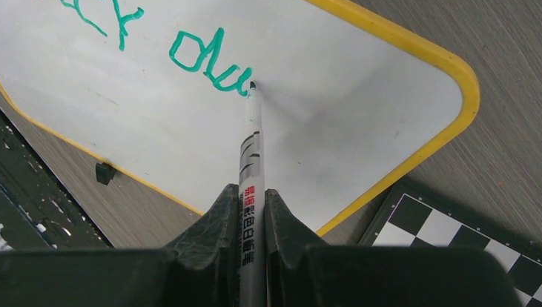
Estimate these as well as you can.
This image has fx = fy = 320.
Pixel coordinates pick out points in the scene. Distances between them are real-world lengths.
Judging from the image, how far is pixel 81,234 from pixel 484,204? Tell me briefly.
Around 481 millimetres.
what's the real distance pixel 289,185 to pixel 498,301
Tell me briefly.
About 204 millimetres apart.
Compute the depth of pixel 81,234 in camera coordinates. Tell me briefly.
Maybe 391 millimetres.
What is the true 3D distance from pixel 182,130 to pixel 382,236? Tell me briefly.
248 millimetres
pixel 289,185 or pixel 484,204 nearer to camera
Tell me briefly.
Pixel 289,185 is closer.
Camera distance of pixel 301,64? Tell me briefly.
That's 152 millimetres.
If I'm looking through this camera, how far away is pixel 382,236? Tell me briefly.
Roughly 357 millimetres.
